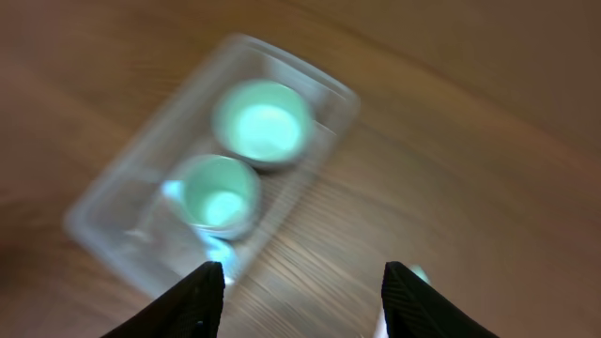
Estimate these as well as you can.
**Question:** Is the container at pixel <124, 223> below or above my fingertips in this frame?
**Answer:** The container at pixel <124, 223> appears above the fingertips in the frame.

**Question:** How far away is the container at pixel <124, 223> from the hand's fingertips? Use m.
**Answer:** 0.402 metres from the fingertips.

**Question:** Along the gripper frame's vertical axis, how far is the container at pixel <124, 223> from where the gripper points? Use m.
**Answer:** The up/down move of the end effector in its own frame that lines it up with the container at pixel <124, 223> is 0.172 metres down.

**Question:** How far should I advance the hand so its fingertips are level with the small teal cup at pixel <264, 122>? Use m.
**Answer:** The small teal cup at pixel <264, 122>: 0.374 metres.

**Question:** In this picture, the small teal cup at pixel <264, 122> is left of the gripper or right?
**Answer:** Left for the small teal cup at pixel <264, 122>.

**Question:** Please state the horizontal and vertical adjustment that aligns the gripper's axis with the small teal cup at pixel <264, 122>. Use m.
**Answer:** Move the gripper 0.053 metres left and 0.058 metres down.

